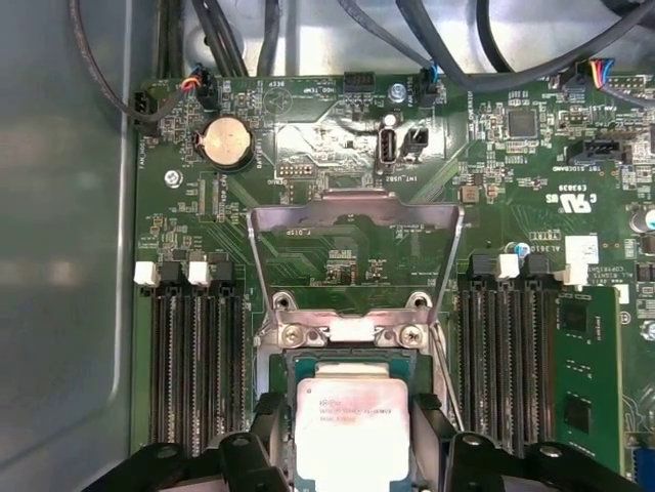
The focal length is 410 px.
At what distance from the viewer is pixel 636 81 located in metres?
0.168

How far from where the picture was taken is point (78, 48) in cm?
13.7

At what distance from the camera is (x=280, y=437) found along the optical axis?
5.40 inches

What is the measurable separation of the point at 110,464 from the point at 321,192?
133mm

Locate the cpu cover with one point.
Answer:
(353, 207)

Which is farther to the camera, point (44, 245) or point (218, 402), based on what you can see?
point (218, 402)

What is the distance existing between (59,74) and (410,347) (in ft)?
0.504

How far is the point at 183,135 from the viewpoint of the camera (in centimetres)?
17.2

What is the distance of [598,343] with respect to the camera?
134mm

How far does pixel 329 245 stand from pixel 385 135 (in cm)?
4.9

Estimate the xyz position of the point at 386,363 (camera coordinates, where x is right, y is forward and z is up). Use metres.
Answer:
(0.024, 0.156, -0.043)

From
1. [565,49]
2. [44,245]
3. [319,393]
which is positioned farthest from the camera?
[565,49]

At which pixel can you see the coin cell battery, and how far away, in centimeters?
(226, 140), 16.5 centimeters

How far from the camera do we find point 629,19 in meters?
0.153

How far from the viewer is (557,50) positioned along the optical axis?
0.601 ft

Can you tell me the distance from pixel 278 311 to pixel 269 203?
1.75 inches

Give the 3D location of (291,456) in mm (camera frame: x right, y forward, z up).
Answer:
(-13, 158, -80)

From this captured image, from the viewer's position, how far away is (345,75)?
6.58 inches

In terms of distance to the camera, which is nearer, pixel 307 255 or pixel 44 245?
pixel 44 245
